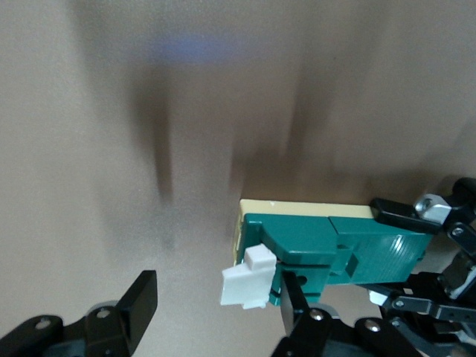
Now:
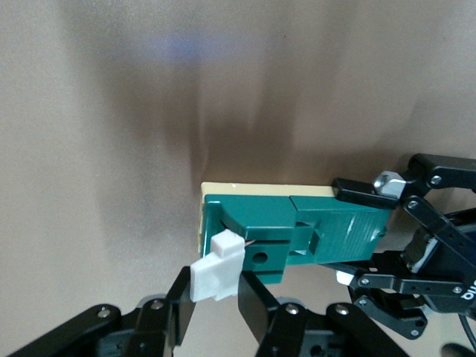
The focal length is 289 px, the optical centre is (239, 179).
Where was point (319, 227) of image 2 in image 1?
[358, 250]
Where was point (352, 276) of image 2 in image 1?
[385, 297]
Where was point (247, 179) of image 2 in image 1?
[285, 197]
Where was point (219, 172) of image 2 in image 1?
[258, 189]
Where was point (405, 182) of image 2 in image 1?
[451, 208]
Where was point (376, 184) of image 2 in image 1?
[418, 207]
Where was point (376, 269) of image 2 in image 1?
[411, 291]
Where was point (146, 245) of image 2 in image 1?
[181, 257]
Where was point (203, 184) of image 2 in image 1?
[242, 201]
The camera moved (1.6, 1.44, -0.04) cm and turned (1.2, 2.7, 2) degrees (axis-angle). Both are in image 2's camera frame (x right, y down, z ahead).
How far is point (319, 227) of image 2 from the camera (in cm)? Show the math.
Same point in image 1: (358, 250)
Lens distortion: small
With the camera's turn undone = (358, 250) rotated by (-1.2, -2.7, -2) degrees = (345, 251)
Shift in x = 345 - 319 = 26 px
Pixels from centre = 345 - 239 = 106 px
Depth = (focal length * move right - pixels from centre * move ahead) / shift = (289 * 1.6 - 106 * (-0.04)) / 26 = (462.4 - (-4.24)) / 26 = 466.64 / 26 = 17.9 cm
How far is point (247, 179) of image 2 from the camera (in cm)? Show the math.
Same point in image 1: (285, 197)
Lens distortion: small
With the camera's turn undone = (285, 197) rotated by (-1.2, -2.7, -2) degrees = (272, 202)
Shift in x = 272 - 247 = 25 px
Pixels from centre = 272 - 239 = 33 px
Depth = (focal length * move right - pixels from centre * move ahead) / shift = (289 * 1.6 - 33 * (-0.04)) / 25 = (462.4 - (-1.32)) / 25 = 463.72 / 25 = 18.5 cm
